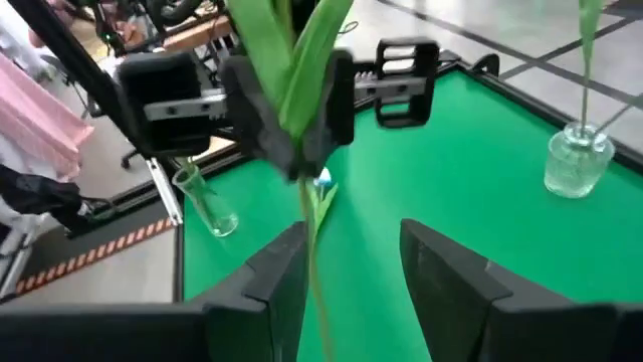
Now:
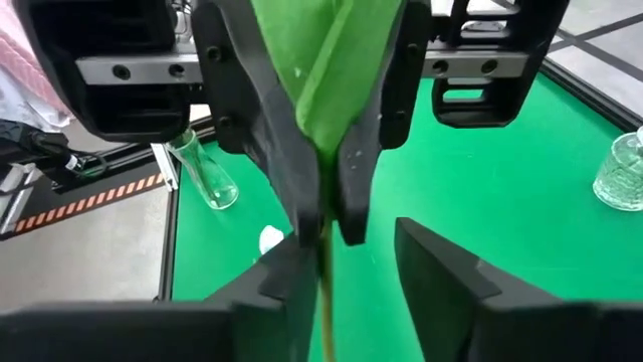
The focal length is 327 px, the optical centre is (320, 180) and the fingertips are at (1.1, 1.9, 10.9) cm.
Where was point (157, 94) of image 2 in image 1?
[191, 124]
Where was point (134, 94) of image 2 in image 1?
[177, 125]
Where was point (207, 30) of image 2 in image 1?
[229, 82]
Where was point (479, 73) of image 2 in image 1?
[396, 93]
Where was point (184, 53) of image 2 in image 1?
[210, 96]
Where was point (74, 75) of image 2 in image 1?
[142, 116]
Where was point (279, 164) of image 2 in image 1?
[275, 147]
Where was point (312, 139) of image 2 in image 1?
[289, 132]
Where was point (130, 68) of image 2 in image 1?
[177, 108]
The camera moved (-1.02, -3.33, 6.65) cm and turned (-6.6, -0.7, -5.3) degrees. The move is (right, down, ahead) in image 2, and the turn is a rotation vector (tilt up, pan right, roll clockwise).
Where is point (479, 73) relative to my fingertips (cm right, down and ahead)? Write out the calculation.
Match in image 1: (396, 93)
Lens distortion: small
Without the rotation = (396, 93) rotated by (6.6, 0.7, 5.3) degrees = (413, 59)
Disparity in x = 413 - 479 = -66 px
Pixels from centre = 413 - 320 = 93 px
Depth = (focal length * move right - pixels from centre * move ahead) / disparity = (327 * (-1.02) - 93 * 6.65) / (-66) = (-333.54 - 618.45) / (-66) = -951.99 / (-66) = 14.4 cm
Right of the camera = (x - centre x) * depth / focal length = (479 - 320) * 14.4 / 327 = 7.0 cm
Down from the camera = (y - centre y) * depth / focal length = (73 - 180) * 14.4 / 327 = -4.7 cm
Offset = (right, down, depth) - fingertips = (7.0, -4.7, 14.4) - (1.1, 1.9, 10.9) = (5.9, -6.6, 3.5) cm
If I closed now, would that point be between the fingertips? no
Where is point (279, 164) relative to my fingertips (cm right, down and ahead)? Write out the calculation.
Match in image 1: (275, 147)
Lens distortion: small
Without the rotation = (275, 147) rotated by (6.6, 0.7, 5.3) degrees = (283, 105)
Disparity in y = 105 - 164 = -59 px
Pixels from centre = 105 - 180 = -75 px
Depth = (focal length * move down - pixels from centre * move ahead) / disparity = (327 * (-3.33) - (-75) * 6.65) / (-59) = (-1088.91 - (-498.75)) / (-59) = -590.16 / (-59) = 10.0 cm
Right of the camera = (x - centre x) * depth / focal length = (279 - 320) * 10.0 / 327 = -1.3 cm
Down from the camera = (y - centre y) * depth / focal length = (164 - 180) * 10.0 / 327 = -0.5 cm
Offset = (right, down, depth) - fingertips = (-1.3, -0.5, 10.0) - (1.1, 1.9, 10.9) = (-2.4, -2.4, -0.9) cm
If I closed now, would that point be between the fingertips? no
